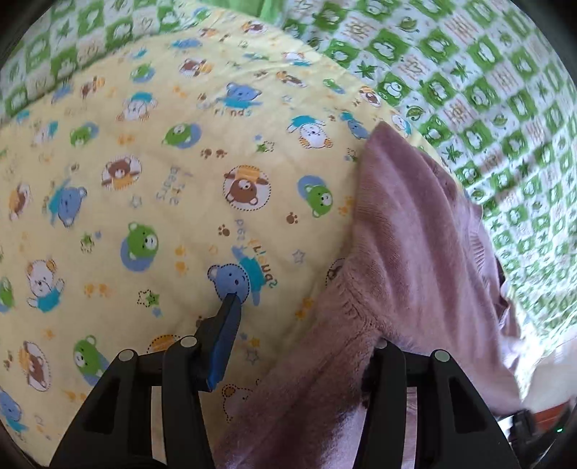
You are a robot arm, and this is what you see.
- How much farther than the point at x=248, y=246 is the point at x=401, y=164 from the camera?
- 0.8 inches.
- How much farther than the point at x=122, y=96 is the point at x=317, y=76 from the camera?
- 2.9 inches.
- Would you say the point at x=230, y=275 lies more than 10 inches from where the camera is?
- No.
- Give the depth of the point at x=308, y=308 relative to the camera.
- 5.6 inches.
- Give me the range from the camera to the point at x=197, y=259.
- 4.9 inches.
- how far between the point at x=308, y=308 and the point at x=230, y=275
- 2.1 inches.
